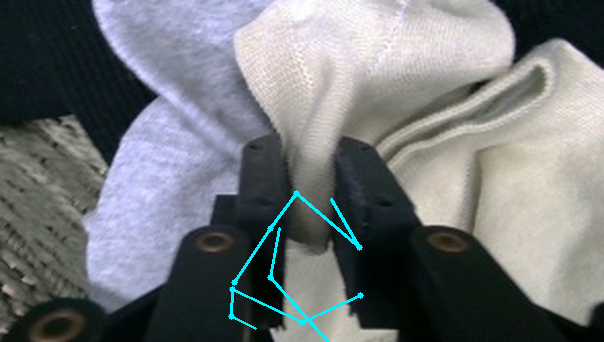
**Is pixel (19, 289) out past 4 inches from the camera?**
Yes

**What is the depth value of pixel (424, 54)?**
Approx. 3.9 inches

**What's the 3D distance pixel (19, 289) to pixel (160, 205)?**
Approx. 3.1 inches

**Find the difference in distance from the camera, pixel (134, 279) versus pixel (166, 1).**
Approx. 1.0 inches

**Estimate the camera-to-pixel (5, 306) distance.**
Approx. 6.0 inches

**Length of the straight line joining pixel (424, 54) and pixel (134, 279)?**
Approx. 4.3 inches

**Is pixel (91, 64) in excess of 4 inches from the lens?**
Yes

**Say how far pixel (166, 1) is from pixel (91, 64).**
Approx. 1.8 inches

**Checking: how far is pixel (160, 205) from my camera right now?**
Approx. 5.2 inches

